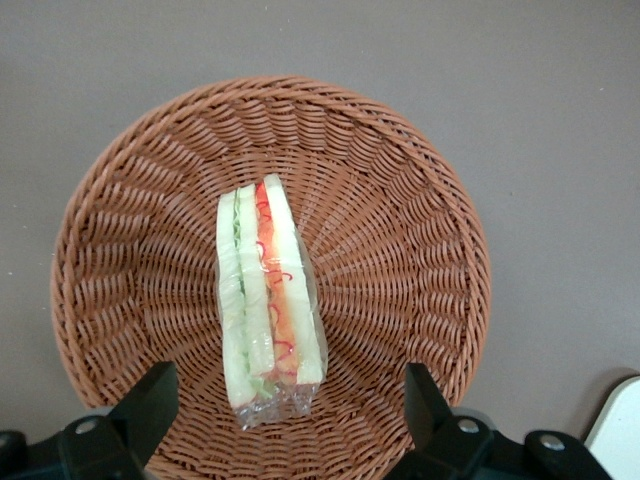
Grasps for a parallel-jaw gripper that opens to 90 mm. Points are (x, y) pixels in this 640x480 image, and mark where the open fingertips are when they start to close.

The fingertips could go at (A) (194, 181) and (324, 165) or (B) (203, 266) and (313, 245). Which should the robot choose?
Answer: B

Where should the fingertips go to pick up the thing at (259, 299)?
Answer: [[200, 302], [325, 275]]

